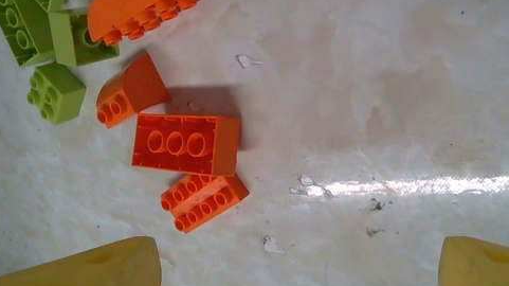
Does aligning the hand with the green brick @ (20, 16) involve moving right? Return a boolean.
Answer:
False
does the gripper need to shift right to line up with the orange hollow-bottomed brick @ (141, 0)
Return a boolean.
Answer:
False
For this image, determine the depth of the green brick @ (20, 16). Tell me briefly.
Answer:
I'd say 28.2 cm.
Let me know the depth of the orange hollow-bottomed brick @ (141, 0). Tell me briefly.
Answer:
That's 20.4 cm.
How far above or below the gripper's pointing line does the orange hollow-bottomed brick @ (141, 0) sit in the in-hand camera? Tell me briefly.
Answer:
Roughly 2.8 cm up.
